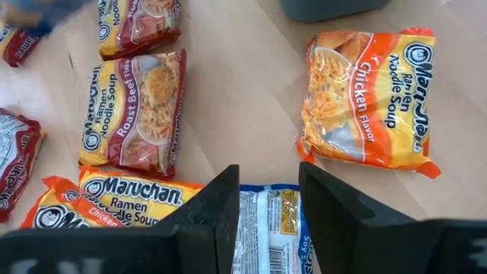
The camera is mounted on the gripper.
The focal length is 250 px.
Looking at a see-through print of this image from the printed side, is the orange chicken-flavor packet at (368, 99) to the right or left of the maroon roast-beef packet at (137, 114)? Right.
Suppose the picture were reflected as in a mirror. Where would the gripper sit relative to the orange chicken-flavor packet at (368, 99), right or left? Right.
Scrolling through this picture from its lower end, which of the blue-silver packet at (268, 221) or the maroon roast-beef packet at (137, 114) do you come across first? The blue-silver packet.
In image coordinates where y increases downward, which object has the bigger y value: the orange chicken-flavor packet at (368, 99) or the blue-silver packet at (268, 221)? The blue-silver packet.
If a cloth were dragged sideways across the view toward the left, which would be the final one it met, the maroon roast-beef packet at (137, 114) or the blue-silver packet at (268, 221)? The maroon roast-beef packet.
